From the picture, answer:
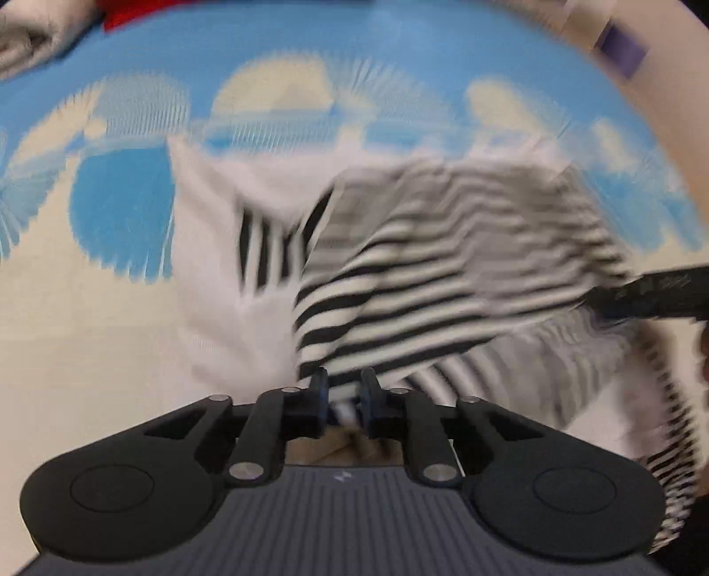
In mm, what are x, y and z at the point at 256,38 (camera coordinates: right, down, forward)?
(-128, -359, 340)

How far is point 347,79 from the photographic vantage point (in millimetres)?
323

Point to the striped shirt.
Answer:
[426, 275]

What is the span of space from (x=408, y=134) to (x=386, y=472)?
317 mm

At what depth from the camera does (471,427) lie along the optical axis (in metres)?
0.078

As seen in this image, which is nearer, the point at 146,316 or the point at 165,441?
the point at 165,441

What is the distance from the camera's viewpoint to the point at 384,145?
288 millimetres

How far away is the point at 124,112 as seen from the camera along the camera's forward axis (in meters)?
0.256

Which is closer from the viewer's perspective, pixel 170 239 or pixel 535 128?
pixel 170 239

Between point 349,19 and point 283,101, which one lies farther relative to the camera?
point 349,19

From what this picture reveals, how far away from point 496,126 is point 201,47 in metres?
0.406

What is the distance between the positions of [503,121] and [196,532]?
1.531 feet

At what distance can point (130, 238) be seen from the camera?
20.8cm

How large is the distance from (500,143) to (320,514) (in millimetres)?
399

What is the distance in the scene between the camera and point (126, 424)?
0.163 meters

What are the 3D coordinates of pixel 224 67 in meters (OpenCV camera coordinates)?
(-0.148, -0.276, 0.303)

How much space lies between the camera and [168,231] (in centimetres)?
21.6

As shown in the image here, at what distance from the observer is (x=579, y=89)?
493mm
